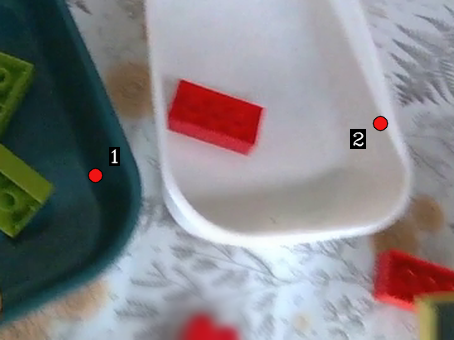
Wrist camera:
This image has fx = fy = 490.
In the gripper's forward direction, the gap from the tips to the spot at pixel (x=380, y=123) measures 231 millimeters.
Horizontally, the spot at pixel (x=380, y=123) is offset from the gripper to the right.
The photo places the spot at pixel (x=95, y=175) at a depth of 313 millimeters.
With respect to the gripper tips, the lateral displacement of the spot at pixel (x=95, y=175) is 89 millimeters to the left.
